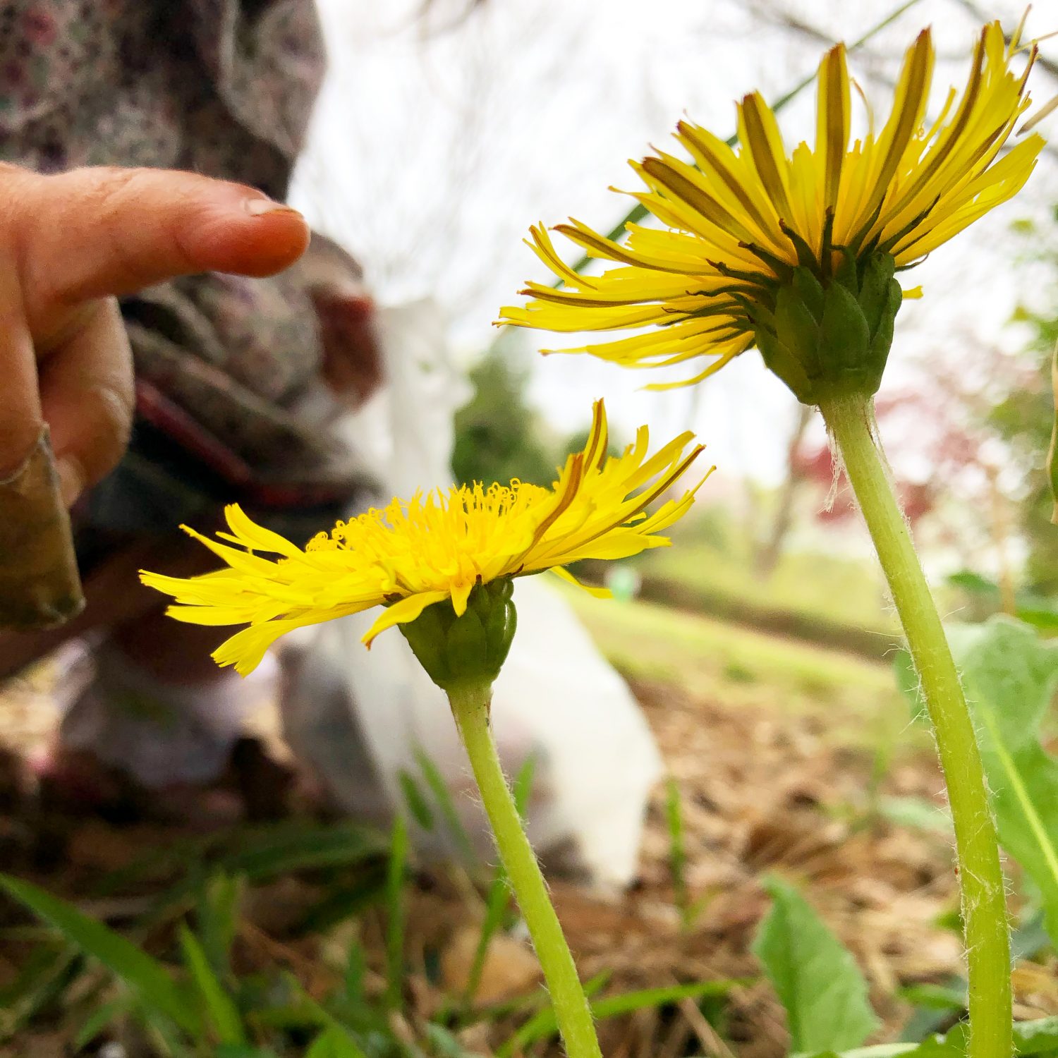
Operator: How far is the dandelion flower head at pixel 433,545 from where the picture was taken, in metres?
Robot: 0.097 m.
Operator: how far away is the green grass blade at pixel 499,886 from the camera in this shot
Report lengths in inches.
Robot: 5.6 in.
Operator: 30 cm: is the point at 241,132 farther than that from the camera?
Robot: No.
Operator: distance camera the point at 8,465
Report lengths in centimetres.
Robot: 11.1 cm.
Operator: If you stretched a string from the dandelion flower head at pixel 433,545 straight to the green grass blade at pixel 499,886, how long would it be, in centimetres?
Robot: 6.3 cm.
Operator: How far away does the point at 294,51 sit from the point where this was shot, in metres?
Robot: 0.198 m.
